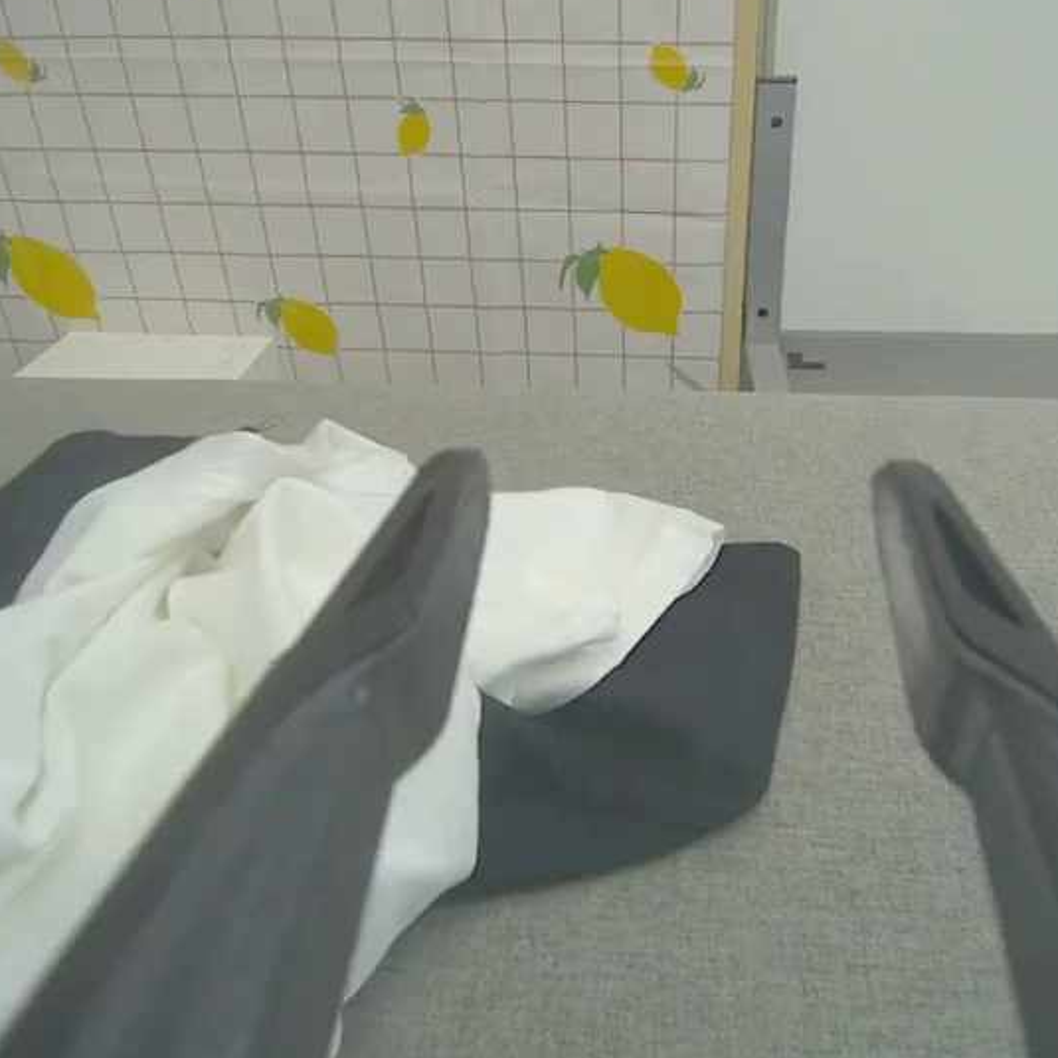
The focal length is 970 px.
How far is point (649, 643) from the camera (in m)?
0.269
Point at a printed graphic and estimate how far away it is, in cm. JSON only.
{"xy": [639, 289], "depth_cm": 88.9}
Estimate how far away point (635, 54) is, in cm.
78.8
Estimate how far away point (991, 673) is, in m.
0.081
